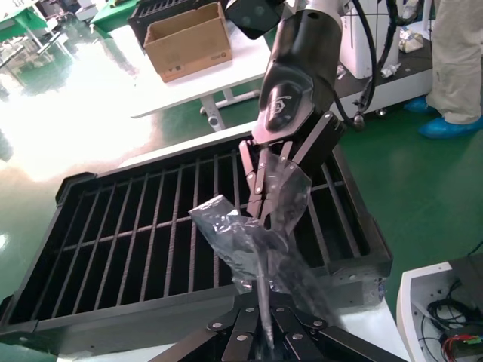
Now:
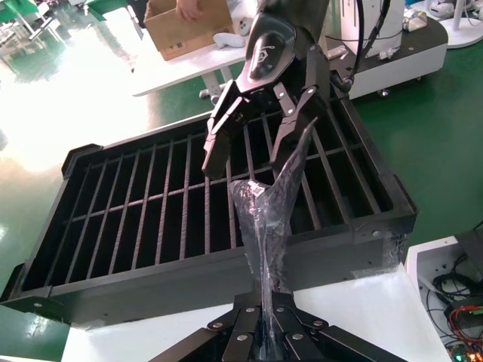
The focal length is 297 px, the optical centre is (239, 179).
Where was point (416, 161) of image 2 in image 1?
[414, 181]
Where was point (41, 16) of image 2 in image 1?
[50, 30]
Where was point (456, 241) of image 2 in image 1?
[450, 267]
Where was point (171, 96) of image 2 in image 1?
[173, 111]
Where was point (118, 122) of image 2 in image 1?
[120, 137]
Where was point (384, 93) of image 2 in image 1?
[382, 113]
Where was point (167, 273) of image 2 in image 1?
[151, 311]
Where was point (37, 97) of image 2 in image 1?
[42, 110]
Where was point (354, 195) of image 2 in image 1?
[336, 233]
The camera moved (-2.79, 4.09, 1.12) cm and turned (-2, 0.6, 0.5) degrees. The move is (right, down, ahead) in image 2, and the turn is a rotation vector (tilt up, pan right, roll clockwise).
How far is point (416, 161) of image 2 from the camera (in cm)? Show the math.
In image 1: (414, 181)
Lens distortion: small
With the camera's turn undone = (414, 181) rotated by (2, -0.6, -0.5) degrees = (410, 169)
Parallax in y = 169 - 161 = 8 px, too small to triangulate
Estimated depth ~ 143.9 cm
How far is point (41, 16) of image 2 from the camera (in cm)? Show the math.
In image 1: (50, 30)
Lens distortion: small
With the camera's turn undone = (50, 30) rotated by (2, -0.6, -0.5) degrees = (41, 17)
Parallax in y = 17 - 16 = 1 px, too small to triangulate
Estimated depth ~ 554.3 cm
